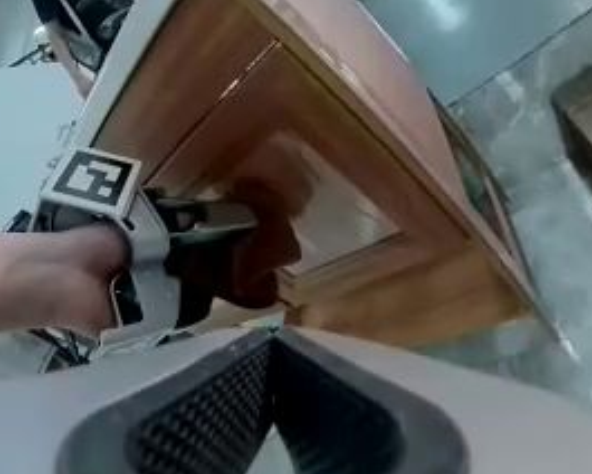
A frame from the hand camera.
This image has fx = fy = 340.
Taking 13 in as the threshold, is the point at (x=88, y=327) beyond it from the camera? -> no
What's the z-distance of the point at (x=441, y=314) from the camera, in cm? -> 56.4 cm
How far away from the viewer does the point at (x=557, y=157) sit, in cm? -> 62.4 cm
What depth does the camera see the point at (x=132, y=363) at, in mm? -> 82 mm
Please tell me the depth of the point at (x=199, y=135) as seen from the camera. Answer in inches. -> 10.8 in
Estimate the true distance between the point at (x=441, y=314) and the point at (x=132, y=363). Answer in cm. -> 57.2 cm
